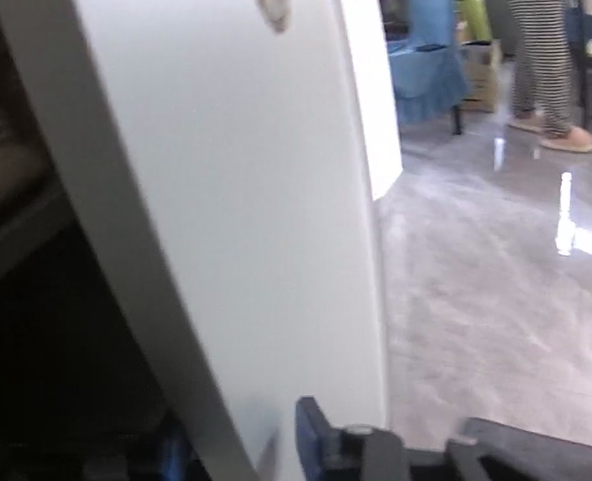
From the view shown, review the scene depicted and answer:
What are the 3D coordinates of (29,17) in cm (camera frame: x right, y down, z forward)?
(-4.5, -4.1, 6.9)

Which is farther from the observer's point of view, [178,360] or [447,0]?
[447,0]

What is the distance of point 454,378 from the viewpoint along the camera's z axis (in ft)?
3.006

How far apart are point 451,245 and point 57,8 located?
4.367 feet

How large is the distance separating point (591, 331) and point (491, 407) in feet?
1.101

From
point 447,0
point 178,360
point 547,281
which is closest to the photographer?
point 178,360

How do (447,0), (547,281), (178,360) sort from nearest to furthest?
(178,360), (547,281), (447,0)

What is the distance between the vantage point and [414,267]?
4.131ft

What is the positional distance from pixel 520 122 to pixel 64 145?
223.0 centimetres

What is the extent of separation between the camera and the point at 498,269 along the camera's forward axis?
118.2 centimetres

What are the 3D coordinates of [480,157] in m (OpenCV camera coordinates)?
(0.707, -0.329, 1.753)

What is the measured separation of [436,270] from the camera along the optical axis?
1.230m

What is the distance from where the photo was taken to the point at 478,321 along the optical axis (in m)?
1.041

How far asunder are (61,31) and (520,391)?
983 millimetres

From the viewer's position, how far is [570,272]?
111.3 centimetres

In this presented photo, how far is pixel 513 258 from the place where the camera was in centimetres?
120.7

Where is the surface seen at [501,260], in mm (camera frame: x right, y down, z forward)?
(550, 40, 1212)

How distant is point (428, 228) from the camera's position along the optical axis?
4.603 ft

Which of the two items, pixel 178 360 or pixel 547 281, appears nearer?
pixel 178 360

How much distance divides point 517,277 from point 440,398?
44.1 centimetres

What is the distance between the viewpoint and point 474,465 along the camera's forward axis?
0.083 m

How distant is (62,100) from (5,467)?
7.2 centimetres
